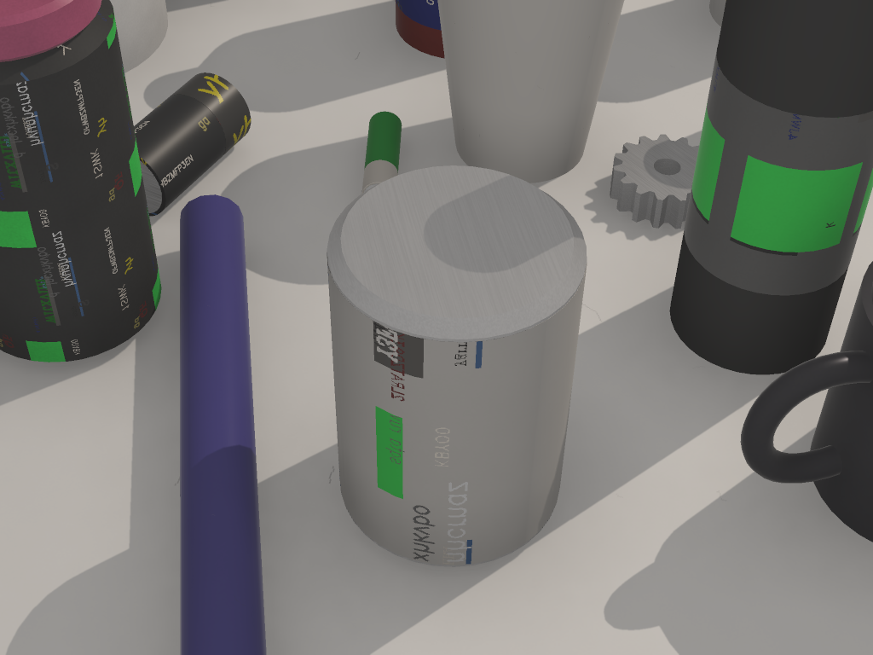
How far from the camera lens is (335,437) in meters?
0.477

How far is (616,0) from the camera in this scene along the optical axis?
526mm

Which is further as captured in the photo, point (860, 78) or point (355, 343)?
point (860, 78)

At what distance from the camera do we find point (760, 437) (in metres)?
0.419

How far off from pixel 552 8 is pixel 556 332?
0.178m

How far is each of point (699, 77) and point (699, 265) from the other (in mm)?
183

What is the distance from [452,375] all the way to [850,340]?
0.137 m

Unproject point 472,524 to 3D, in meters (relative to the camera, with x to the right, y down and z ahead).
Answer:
(0.011, 0.060, 0.419)

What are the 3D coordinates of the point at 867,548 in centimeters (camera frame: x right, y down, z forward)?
(14.1, 7.2, 44.6)

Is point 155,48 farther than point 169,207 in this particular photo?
Yes

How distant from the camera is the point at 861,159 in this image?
1.437 ft

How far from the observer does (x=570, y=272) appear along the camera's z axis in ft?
1.240

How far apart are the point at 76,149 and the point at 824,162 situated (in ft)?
0.783

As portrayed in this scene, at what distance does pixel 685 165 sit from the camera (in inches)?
22.31

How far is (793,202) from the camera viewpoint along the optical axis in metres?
0.445

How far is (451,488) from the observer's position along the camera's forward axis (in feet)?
1.333

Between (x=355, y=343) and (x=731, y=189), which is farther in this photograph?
(x=731, y=189)
